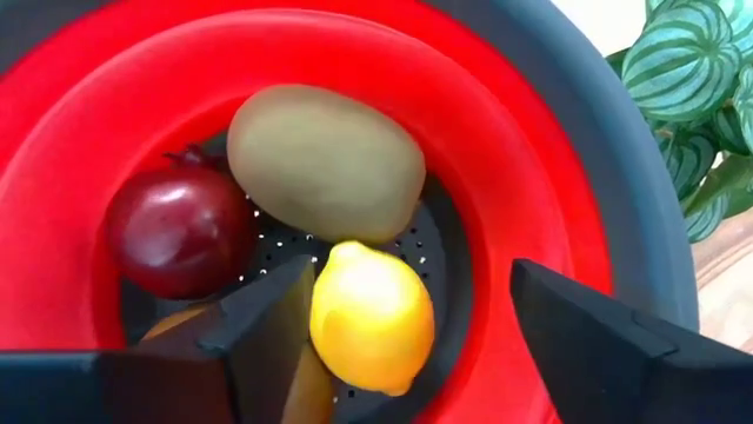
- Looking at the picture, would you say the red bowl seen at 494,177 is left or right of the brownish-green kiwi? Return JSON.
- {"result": "right"}
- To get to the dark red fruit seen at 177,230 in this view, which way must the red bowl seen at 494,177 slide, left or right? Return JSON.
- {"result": "left"}
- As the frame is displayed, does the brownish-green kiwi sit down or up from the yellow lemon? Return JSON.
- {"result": "up"}
